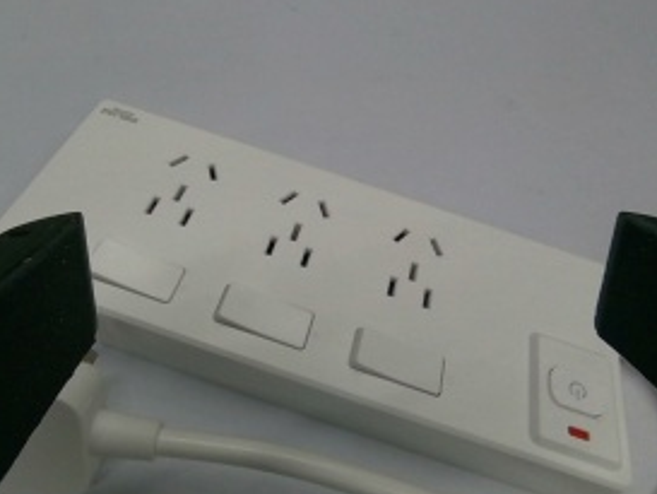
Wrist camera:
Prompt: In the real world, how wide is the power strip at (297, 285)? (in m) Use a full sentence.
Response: A gripper closing on the power strip at (297, 285) needs an opening of about 0.09 meters.

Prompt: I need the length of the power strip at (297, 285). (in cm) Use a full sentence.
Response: Measured along its longest side, the power strip at (297, 285) is about 21 centimeters.

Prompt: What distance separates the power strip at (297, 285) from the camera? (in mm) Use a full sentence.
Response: The camera sees the power strip at (297, 285) at a depth of 175 millimeters.

